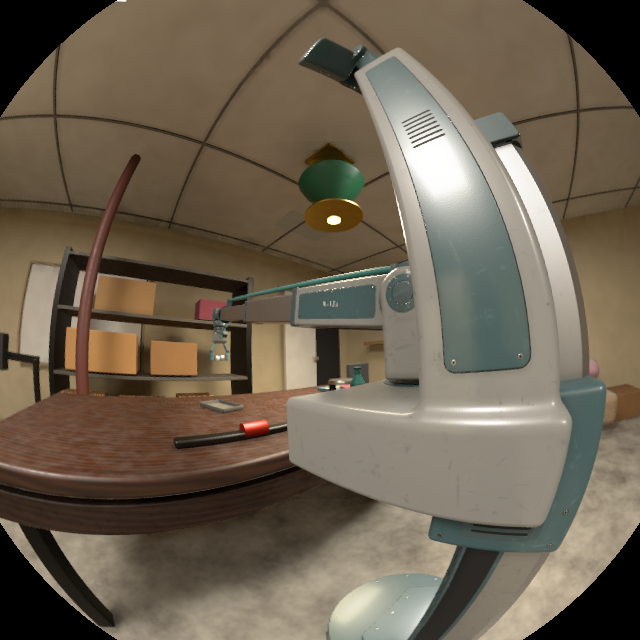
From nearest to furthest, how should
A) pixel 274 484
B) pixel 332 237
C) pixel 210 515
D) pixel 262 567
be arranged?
pixel 210 515 < pixel 274 484 < pixel 262 567 < pixel 332 237

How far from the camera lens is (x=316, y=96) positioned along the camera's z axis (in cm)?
101.4

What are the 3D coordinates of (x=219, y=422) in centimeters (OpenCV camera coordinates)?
(-40.3, 41.1, 79.2)

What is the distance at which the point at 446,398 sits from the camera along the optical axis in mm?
138

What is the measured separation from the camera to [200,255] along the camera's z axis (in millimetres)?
2758

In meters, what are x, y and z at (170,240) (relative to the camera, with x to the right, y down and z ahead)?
(-1.989, -1.058, 2.459)

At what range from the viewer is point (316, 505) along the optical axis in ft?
3.902

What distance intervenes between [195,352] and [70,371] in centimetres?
115.3

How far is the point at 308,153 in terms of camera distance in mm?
1582

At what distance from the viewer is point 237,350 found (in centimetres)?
224.3

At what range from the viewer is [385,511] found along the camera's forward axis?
3.456 feet

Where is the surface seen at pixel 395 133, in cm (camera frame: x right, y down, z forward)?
(8.2, -20.2, 17.9)

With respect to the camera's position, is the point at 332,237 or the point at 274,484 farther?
the point at 332,237

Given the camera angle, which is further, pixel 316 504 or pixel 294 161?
pixel 294 161

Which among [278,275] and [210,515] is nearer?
[210,515]

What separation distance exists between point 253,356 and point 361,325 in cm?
297.9

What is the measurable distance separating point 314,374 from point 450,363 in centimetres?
357.4

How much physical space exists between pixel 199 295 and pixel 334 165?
2287 millimetres

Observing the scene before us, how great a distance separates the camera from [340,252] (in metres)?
3.600

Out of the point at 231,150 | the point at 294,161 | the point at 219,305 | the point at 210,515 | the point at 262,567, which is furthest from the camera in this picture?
the point at 219,305

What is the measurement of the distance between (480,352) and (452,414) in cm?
4.6

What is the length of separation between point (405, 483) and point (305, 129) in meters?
1.984

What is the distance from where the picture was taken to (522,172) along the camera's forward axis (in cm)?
13.0
